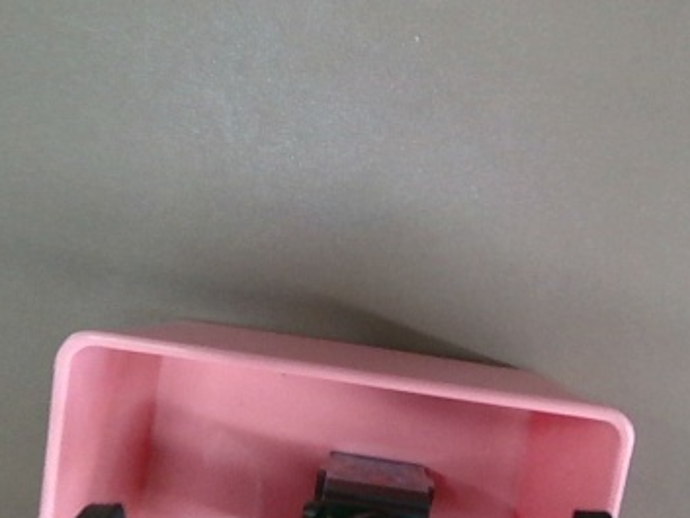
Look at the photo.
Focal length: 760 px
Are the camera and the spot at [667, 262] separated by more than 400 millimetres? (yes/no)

No

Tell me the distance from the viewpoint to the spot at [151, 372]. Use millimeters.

252 millimetres

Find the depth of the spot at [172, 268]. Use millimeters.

260 millimetres

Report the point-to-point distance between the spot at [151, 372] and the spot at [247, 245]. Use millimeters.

52 millimetres

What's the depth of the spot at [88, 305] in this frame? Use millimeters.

261 millimetres

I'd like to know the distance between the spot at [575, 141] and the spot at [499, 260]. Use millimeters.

49 millimetres

